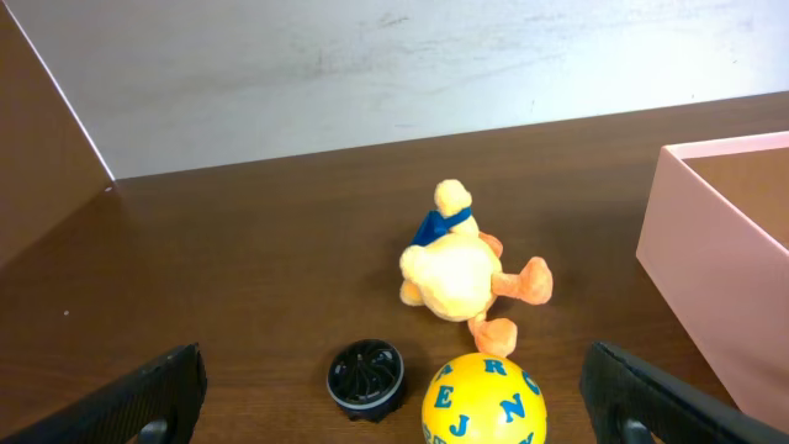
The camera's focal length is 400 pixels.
### Relative to the camera, what is the 3D location of the yellow lettered ball? Give three values in centimetres along the axes x forward, y left, z up.
(20.7, -4.5, -9.4)

### With x forward, y left, z up as the camera axes, give the position of the yellow plush duck relative to the gripper's fingertips in centimetres.
(19.0, -4.4, -0.8)

